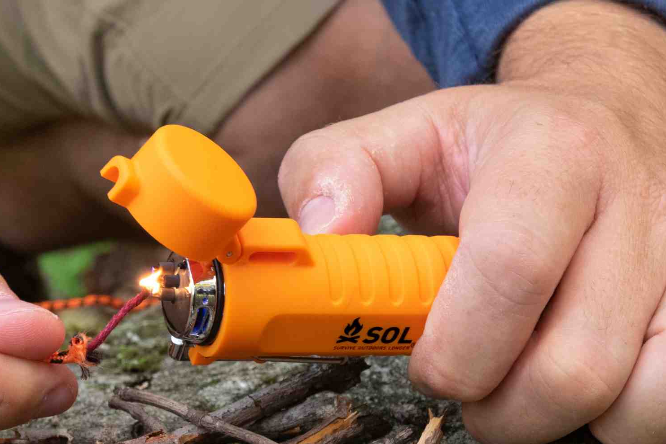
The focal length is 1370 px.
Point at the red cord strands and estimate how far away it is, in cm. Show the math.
Position in the image: (87, 302)
Opposite edges: (37, 303), (151, 302)
Size in the image = √((151 − 37)² + (303 − 302)²) = 114 px
Actual size ≈ 2.9 cm
Distance = focal length × actual size ÷ size in the image = 1370 × 2.9 ÷ 114 = 34.9 cm
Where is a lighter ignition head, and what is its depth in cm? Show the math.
Position in the image: (190, 302)
Opposite edges: (187, 358), (189, 260)
Size in the image = √((189 − 187)² + (358 − 260)²) = 98 px
Actual size ≈ 2.0 cm
Distance = focal length × actual size ÷ size in the image = 1370 × 2.0 ÷ 98 = 28.0 cm
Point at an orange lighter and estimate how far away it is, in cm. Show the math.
Position in the image: (268, 265)
Opposite edges: (110, 195), (421, 333)
Size in the image = √((421 − 110)² + (333 − 195)²) = 340 px
Actual size ≈ 7.0 cm
Distance = focal length × actual size ÷ size in the image = 1370 × 7.0 ÷ 340 = 28.2 cm
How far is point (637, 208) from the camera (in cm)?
30.6
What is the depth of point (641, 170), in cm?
31.5
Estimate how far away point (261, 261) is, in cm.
28.1
